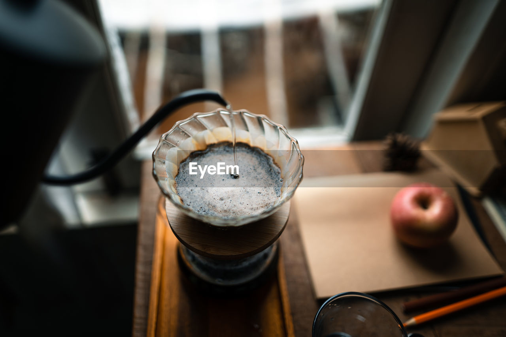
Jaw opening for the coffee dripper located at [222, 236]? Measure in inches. 4.5 inches
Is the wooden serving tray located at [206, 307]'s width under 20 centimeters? yes
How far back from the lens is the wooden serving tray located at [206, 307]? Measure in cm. 39.5 centimeters
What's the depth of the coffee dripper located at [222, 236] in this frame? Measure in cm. 33.6 centimeters
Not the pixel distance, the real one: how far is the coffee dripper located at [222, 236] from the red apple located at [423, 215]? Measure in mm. 224 millimeters
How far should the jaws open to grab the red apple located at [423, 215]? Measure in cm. 7.3 centimeters
